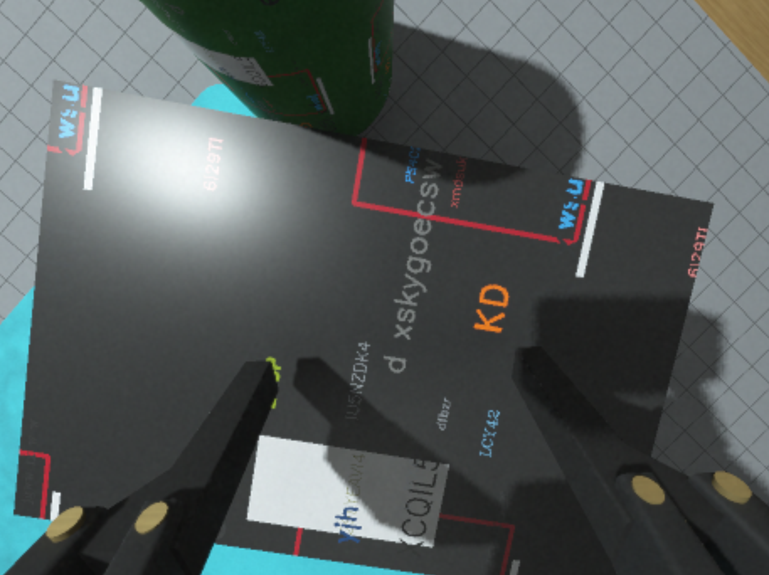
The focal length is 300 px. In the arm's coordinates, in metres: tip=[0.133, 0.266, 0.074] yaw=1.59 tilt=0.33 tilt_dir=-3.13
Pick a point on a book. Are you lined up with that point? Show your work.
Book: pixel (349, 330)
Spot straight below the gripper: (393, 353)
Gap right in the image ≈ -0.016 m
Gap up in the image ≈ 0.009 m
Image right, in the arm's axes = (cos(yaw), sin(yaw)) = (cos(1.59), sin(1.59)) = (-0.019, 1.000)
Image up, in the arm's axes = (-sin(yaw), cos(yaw)) = (-1.000, -0.019)
Move = gap right × image right + gap up × image up = -0.016 × (-0.019, 1.000) + 0.009 × (-1.000, -0.019) = (-0.009, -0.016) m
New position = tip + move = (0.133, 0.266) + (-0.009, -0.016) = (0.124, 0.250) m
Length of the move = √((-0.009)² + (-0.016)²) = 0.018 m
Lined up (within 0.02 m)? 0.018 < 0.02, so yes
